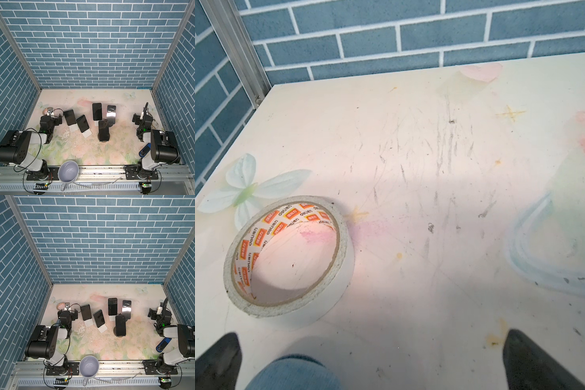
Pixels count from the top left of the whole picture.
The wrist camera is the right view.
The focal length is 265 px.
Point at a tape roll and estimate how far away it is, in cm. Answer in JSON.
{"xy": [328, 295], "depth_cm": 17.6}
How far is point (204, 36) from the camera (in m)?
0.380
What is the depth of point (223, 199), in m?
0.279
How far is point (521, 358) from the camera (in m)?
0.080
